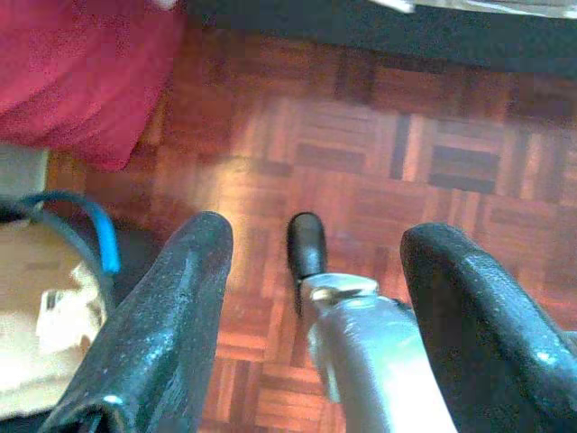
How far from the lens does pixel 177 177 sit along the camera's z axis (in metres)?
0.691

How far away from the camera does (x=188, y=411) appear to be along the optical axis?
0.066 meters

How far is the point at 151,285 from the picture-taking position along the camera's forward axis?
0.212 ft

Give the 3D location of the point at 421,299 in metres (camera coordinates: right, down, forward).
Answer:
(0.034, 0.022, 0.092)

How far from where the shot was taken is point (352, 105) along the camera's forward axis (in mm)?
678

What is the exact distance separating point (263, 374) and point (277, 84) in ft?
1.813

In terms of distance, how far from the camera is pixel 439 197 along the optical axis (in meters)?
0.678

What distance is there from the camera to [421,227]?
0.317 ft

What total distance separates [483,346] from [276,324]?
2.166 feet

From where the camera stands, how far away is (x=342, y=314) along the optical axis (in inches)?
11.86

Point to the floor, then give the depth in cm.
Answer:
(361, 152), 68.0 cm

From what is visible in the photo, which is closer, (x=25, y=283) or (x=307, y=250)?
(x=25, y=283)

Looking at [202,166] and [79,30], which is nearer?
[79,30]

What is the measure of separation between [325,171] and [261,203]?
0.440 ft

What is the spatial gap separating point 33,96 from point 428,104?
0.618 meters

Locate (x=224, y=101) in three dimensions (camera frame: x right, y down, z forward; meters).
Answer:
(-0.121, -0.212, 0.683)

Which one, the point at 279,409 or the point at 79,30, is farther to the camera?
the point at 279,409

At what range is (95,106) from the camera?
50.2cm
